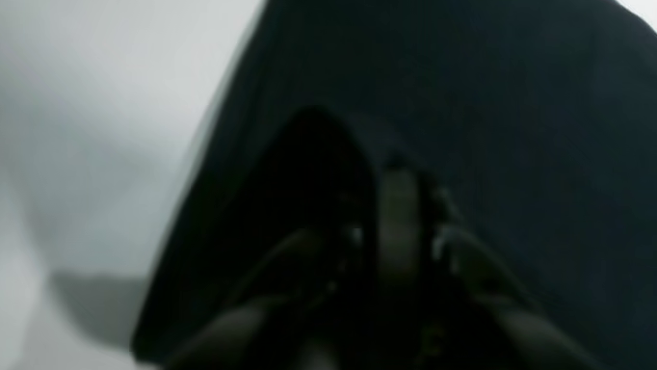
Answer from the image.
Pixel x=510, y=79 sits 0.284 m from the camera.
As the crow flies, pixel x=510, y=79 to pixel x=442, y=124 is 0.066 m.
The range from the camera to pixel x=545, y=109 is 0.279 m.
